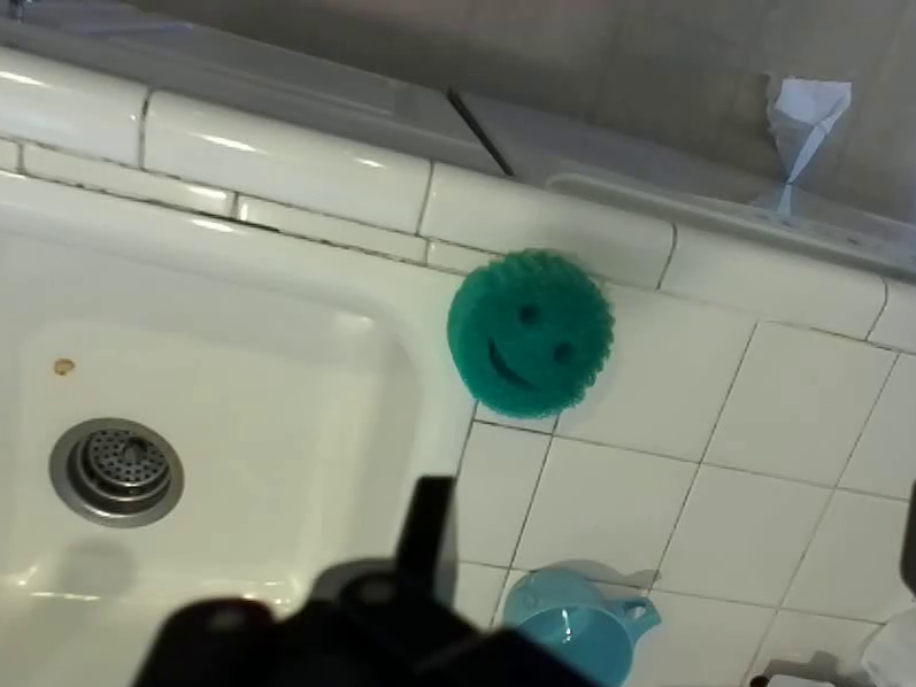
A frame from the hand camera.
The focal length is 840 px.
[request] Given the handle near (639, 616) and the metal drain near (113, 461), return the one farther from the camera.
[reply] Farther: the metal drain
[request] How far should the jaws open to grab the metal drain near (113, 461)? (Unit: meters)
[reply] I'd estimate 0.111m.
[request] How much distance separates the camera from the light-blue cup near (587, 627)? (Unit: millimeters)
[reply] 591mm from the camera.
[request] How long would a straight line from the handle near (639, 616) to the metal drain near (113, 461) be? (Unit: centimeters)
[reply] 48.7cm or so.
